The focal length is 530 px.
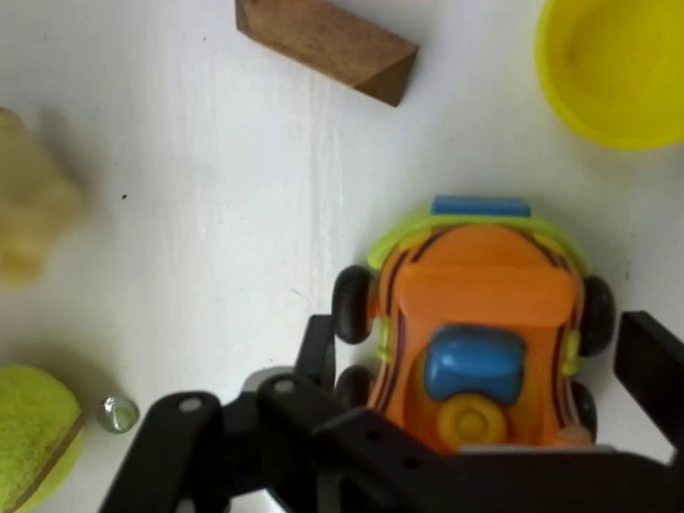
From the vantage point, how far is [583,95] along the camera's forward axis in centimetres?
16.2

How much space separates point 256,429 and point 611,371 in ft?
0.495

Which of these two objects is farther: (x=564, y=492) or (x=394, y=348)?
(x=394, y=348)

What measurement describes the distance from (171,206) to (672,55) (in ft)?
0.610

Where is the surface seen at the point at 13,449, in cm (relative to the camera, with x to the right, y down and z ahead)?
(-12.2, 7.2, 20.6)

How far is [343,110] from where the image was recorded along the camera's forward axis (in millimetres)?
191

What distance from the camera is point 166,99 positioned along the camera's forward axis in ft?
0.666

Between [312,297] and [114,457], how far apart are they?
133 millimetres

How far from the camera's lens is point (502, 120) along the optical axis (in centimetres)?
18.1

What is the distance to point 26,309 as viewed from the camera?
24.4 centimetres

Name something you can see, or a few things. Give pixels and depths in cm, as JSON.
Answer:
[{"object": "brown block", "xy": [330, 44], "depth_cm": 16.6}, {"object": "car", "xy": [488, 286], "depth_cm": 15.2}]

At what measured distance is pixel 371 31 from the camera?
0.165 m

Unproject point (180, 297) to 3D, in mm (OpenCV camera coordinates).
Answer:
(-68, 17, 227)

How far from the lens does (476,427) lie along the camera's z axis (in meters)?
0.147

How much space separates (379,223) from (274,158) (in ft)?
0.154

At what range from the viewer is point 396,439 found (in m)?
0.090

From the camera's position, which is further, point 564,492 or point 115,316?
point 115,316

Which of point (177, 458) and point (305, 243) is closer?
point (177, 458)
